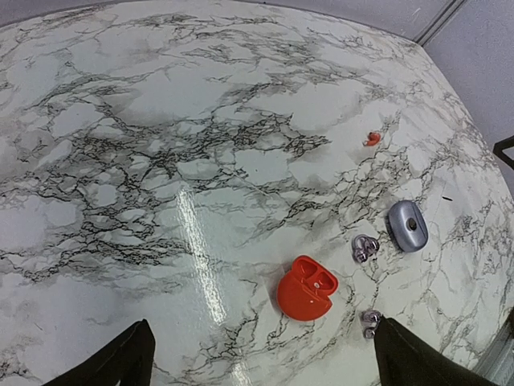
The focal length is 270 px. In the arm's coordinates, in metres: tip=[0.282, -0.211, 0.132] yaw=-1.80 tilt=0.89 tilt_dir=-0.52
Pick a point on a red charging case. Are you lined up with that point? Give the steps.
Red charging case: pixel (306, 287)
Where the gripper would land if it went straight down: (213, 323)
Gap right in the picture: about 0.069 m
Gap up in the picture: about 0.029 m
Picture right, in the arm's axes = (cos(yaw), sin(yaw)) = (cos(-1.80), sin(-1.80)) = (-0.227, -0.974)
Picture up, in the arm's axes = (-sin(yaw), cos(yaw)) = (0.974, -0.227)
Move = gap right * picture right + gap up * picture up = 0.069 * (-0.227, -0.974) + 0.029 * (0.974, -0.227) = (0.013, -0.074) m
New position = tip + move = (0.282, -0.211) + (0.013, -0.074) = (0.295, -0.285) m
Length of the move = sqrt(0.013^2 + (-0.074)^2) = 0.075 m
Lined up (within 0.02 m)? 0.075 >= 0.02, so no
